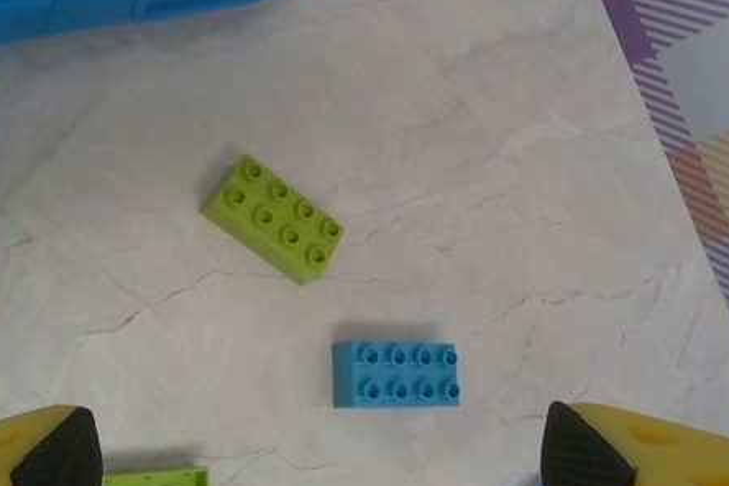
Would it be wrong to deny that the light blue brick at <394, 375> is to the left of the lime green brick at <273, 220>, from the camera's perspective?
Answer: No
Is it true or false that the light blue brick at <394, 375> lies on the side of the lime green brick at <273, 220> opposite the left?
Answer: True
